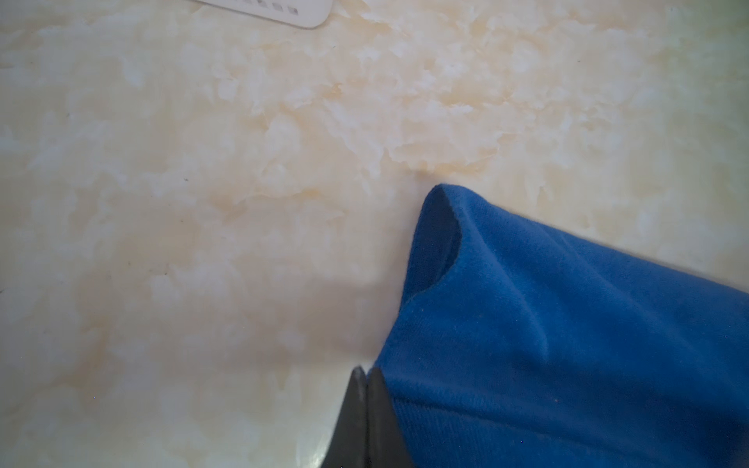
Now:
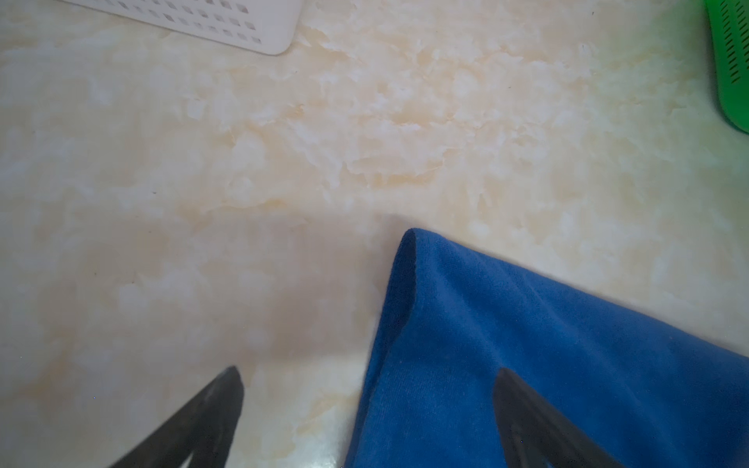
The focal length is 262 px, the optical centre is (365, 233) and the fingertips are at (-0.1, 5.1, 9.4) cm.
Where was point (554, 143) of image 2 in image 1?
[631, 127]
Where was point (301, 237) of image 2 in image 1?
[339, 230]
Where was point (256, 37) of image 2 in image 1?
[293, 7]
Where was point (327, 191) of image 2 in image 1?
[367, 181]
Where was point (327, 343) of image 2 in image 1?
[365, 347]
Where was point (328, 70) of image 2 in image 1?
[369, 44]
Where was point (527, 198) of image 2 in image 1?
[596, 192]
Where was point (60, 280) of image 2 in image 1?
[95, 268]
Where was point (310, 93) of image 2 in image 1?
[349, 70]
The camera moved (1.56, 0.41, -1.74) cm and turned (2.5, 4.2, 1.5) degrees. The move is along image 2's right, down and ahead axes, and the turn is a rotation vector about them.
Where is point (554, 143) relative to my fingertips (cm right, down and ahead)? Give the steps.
Match in image 1: (631, 127)
Lens distortion: small
Corrected for the turn = (631, 127) rotated by (-2.5, -4.2, -1.5) degrees = (588, 140)
Shift in x = 588 − 554 = 34 px
Pixels from centre = 588 − 365 = 223 px
Depth = (focal length × move right − pixels from centre × move ahead) ÷ shift = (262 × 1.56 − 223 × (-1.74)) ÷ 34 = (408.72 − (-388.02)) ÷ 34 = 796.74 ÷ 34 = 23.4 cm
Right of the camera ≈ 16.9 cm
Down from the camera ≈ -7.5 cm
Offset = (right, down, depth) − fingertips = (16.9, -7.5, 23.4) − (-0.1, 5.1, 9.4) = (17.0, -12.6, 14.0) cm
Between the fingers? no
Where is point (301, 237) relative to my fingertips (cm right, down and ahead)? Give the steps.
Match in image 1: (339, 230)
Lens distortion: small
Corrected for the turn = (339, 230) rotated by (-2.5, -4.2, -1.5) degrees = (319, 242)
Shift in x = 319 − 301 = 18 px
Pixels from centre = 319 − 365 = -46 px
Depth = (focal length × move right − pixels from centre × move ahead) ÷ shift = (262 × 1.56 − (-46) × (-1.74)) ÷ 18 = (408.72 − 80.04) ÷ 18 = 328.68 ÷ 18 = 18.3 cm
Right of the camera = (x − centre x) × depth ÷ focal length = (301 − 365) × 18.3 ÷ 262 = -4.5 cm
Down from the camera = (y − centre y) × depth ÷ focal length = (237 − 233) × 18.3 ÷ 262 = 0.3 cm
Offset = (right, down, depth) − fingertips = (-4.5, 0.3, 18.3) − (-0.1, 5.1, 9.4) = (-4.4, -4.8, 8.9) cm
Between the fingers? no
